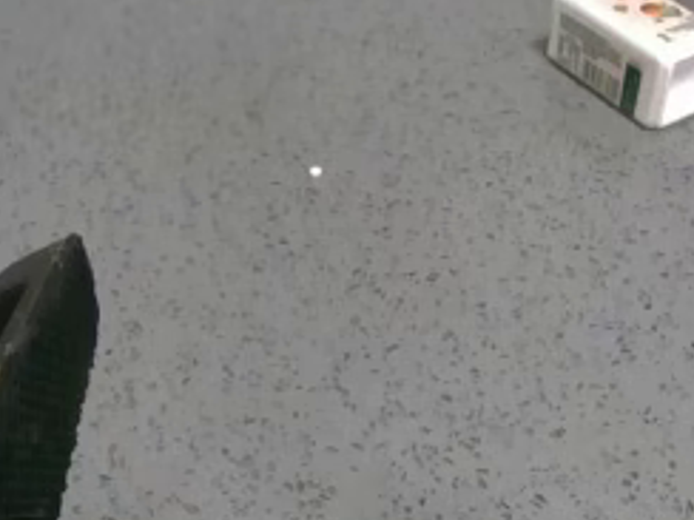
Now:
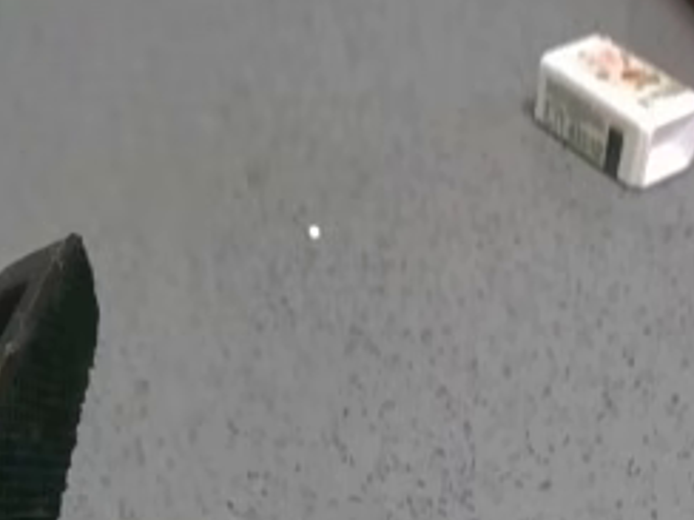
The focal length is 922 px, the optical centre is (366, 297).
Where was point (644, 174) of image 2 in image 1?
[662, 113]
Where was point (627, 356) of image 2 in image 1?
[643, 300]
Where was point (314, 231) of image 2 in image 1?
[315, 170]
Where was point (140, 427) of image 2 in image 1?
[132, 370]
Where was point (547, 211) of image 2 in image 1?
[560, 151]
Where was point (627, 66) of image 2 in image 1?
out of view
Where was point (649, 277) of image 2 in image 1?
[668, 219]
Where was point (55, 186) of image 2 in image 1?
[45, 122]
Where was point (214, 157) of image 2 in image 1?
[211, 94]
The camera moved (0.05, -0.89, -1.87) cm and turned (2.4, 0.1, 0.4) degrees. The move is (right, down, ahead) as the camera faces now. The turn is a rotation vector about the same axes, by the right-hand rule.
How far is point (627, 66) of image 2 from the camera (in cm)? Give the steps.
Match in image 1: out of view, so can't triangulate
Estimated depth ~ 46.2 cm
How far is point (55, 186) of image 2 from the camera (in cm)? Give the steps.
Match in image 1: (45, 122)
Lens distortion: small
Corrected for the turn = (45, 122) rotated by (-2.4, -0.1, -0.4) degrees = (44, 164)
Disparity in y = 164 - 186 = -22 px
Pixels from centre = 164 - 297 = -133 px
Depth = (focal length * move down - pixels from centre * move ahead) / disparity = (922 * (-0.89) - (-133) * (-1.87)) / (-22) = (-820.58 - 248.71) / (-22) = -1069.29 / (-22) = 48.6 cm
